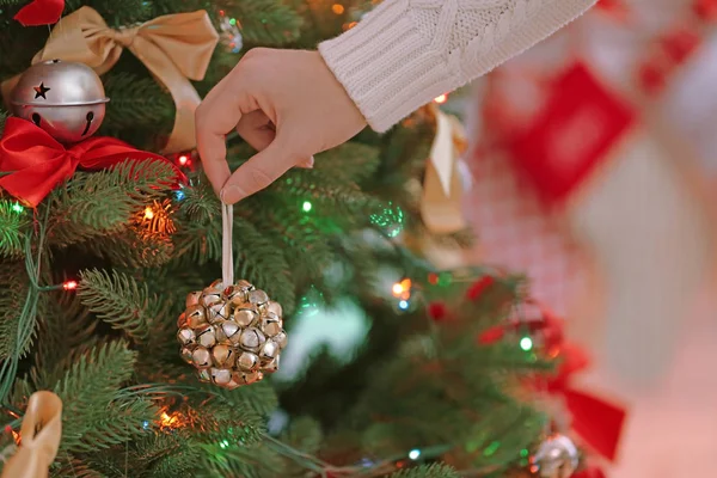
Input: Width of the jingle bell ornament ball at x=232, y=334 please.
A: 35 millimeters B: 159 millimeters C: 337 millimeters D: 75 millimeters
Output: D: 75 millimeters
Input: Width of the ornament hanging loop at x=227, y=244 please. I need it in millimetres.
Output: 7 millimeters.
Input: Width of the silver jingle bell at x=61, y=99 please.
A: 18 millimeters B: 68 millimeters C: 35 millimeters
Output: B: 68 millimeters
Input: Estimate the real-world distance between the jingle bell ornament ball at x=232, y=334 and the silver jingle bell at x=61, y=99.
A: 907 millimeters B: 103 millimeters C: 213 millimeters D: 440 millimeters
Output: C: 213 millimeters
Input: What distance is the burlap ribbon at x=445, y=177 from the camera at?
A: 1164 millimeters B: 2330 millimeters C: 581 millimeters
Output: A: 1164 millimeters
Input: Which one is more in the foreground, the red ribbon bow at x=587, y=406 or the silver jingle bell at x=61, y=99?
A: the silver jingle bell B: the red ribbon bow
Output: A: the silver jingle bell
